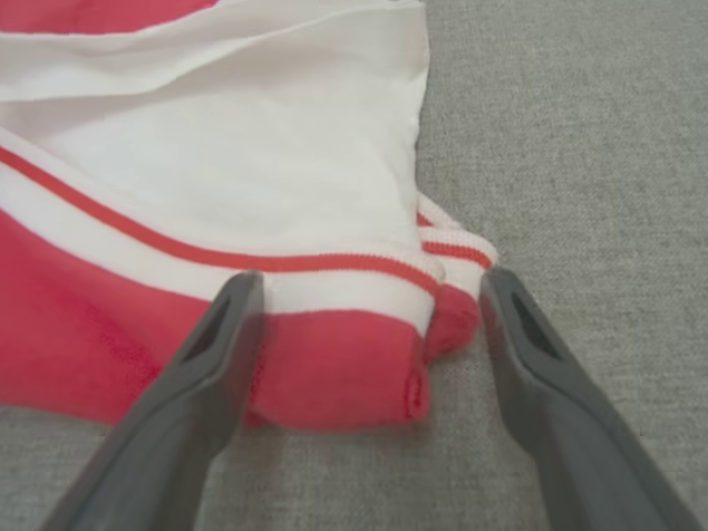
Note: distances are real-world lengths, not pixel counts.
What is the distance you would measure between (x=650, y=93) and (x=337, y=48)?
0.098 meters

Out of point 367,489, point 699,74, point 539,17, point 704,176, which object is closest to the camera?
point 367,489

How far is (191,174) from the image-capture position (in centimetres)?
14.7

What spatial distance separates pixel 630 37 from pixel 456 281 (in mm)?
130

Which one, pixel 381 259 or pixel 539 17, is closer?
pixel 381 259

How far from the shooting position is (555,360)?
8.4 cm

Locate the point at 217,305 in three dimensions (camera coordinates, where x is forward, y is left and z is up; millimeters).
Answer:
(101, 24, -7)

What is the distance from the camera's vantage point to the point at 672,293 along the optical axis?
0.387 ft

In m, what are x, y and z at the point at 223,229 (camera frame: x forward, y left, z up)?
(0.131, 0.030, 0.009)

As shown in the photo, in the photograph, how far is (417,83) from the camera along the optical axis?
17.9 cm

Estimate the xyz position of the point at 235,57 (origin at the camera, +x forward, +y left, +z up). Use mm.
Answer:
(162, 34, 60)

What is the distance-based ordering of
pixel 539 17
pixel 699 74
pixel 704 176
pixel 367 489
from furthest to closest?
pixel 539 17 → pixel 699 74 → pixel 704 176 → pixel 367 489

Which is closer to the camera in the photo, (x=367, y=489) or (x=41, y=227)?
(x=367, y=489)

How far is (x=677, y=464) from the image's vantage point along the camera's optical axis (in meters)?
0.097

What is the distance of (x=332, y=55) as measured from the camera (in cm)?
17.0

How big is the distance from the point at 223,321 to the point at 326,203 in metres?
0.048

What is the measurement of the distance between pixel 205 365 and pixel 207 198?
0.065m

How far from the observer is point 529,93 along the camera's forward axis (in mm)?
172

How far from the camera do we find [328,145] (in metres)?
0.152

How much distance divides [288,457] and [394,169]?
76 millimetres

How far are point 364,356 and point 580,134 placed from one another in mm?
98

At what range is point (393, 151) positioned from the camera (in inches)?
5.96

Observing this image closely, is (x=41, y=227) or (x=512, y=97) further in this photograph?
(x=512, y=97)
